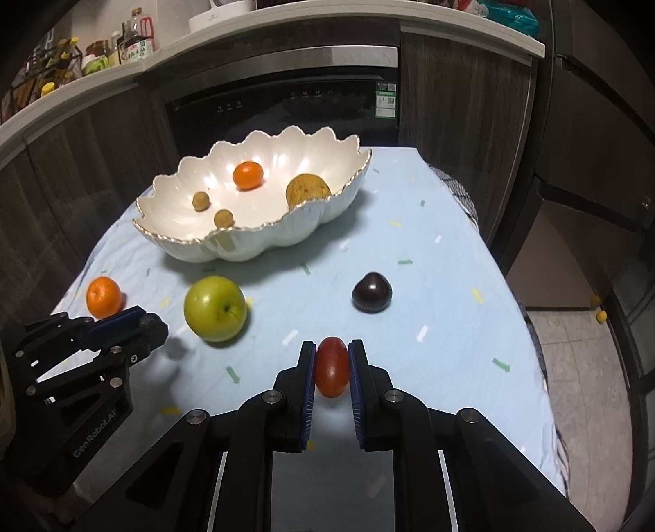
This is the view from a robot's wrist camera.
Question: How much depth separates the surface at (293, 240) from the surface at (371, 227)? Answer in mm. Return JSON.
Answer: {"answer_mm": 51}

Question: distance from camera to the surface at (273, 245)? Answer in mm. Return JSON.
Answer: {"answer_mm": 205}

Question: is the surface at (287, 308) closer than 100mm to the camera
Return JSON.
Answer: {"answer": false}

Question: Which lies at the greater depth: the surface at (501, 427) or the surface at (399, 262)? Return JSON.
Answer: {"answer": "surface at (399, 262)"}

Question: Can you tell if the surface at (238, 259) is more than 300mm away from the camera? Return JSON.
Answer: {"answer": false}

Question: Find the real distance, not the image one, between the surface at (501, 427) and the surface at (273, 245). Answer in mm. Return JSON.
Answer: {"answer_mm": 220}

